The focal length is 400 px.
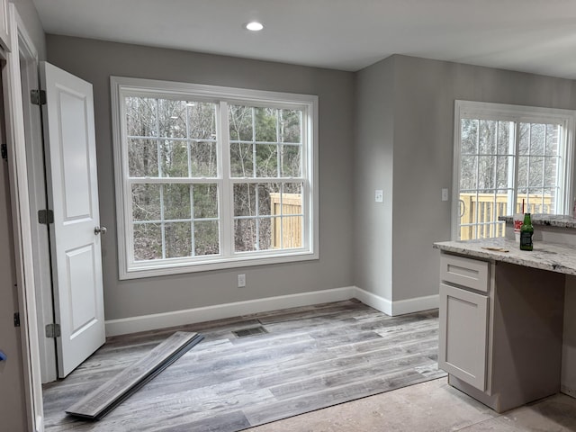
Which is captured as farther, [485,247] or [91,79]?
[91,79]

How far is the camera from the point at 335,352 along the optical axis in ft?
10.0

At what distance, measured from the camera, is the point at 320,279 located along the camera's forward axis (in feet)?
13.9

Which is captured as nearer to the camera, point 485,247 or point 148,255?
point 485,247

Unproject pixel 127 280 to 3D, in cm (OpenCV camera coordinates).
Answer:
(-138, 55, 342)

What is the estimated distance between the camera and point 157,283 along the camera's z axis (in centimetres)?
354

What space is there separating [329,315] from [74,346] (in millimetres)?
2191

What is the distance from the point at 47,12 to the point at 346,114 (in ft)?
8.93

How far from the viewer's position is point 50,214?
257 centimetres

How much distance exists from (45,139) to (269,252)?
2208 mm

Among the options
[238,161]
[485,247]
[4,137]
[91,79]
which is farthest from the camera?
[238,161]

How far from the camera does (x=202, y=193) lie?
371 cm

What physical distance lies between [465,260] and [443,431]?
93 cm

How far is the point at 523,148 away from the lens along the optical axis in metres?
4.48

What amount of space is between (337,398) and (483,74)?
3.52m

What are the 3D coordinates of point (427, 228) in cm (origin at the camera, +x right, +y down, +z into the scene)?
(138, 12, 393)

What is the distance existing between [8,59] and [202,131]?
1969 millimetres

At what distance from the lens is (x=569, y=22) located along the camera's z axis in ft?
9.69

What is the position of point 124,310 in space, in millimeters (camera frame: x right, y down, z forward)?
(-1412, 813, 3432)

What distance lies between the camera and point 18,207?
1790 mm

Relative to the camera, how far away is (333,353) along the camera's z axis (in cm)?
304

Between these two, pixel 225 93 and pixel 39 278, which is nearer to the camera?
pixel 39 278

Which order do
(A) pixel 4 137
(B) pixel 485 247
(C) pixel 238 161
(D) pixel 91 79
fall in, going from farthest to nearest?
(C) pixel 238 161 → (D) pixel 91 79 → (B) pixel 485 247 → (A) pixel 4 137
